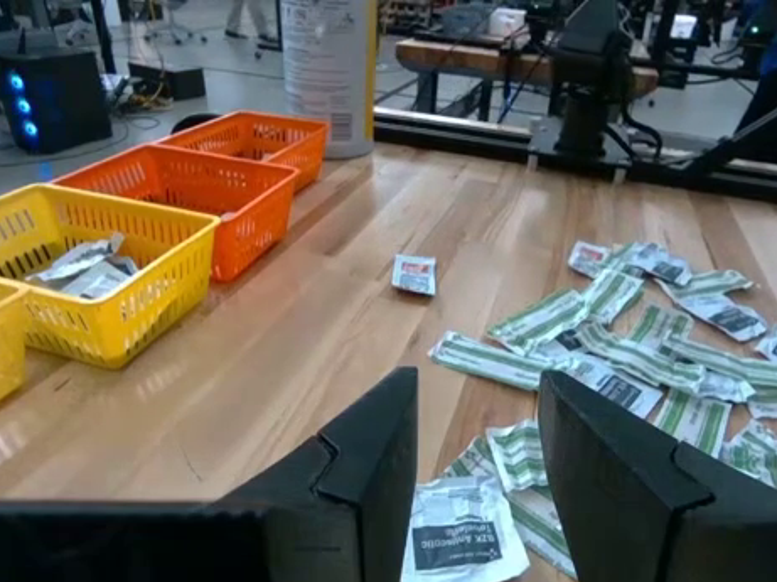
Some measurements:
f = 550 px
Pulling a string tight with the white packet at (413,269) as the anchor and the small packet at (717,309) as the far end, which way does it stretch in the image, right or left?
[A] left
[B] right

B

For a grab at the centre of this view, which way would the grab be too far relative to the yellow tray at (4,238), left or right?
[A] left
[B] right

B

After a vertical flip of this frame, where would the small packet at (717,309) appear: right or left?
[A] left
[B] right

B

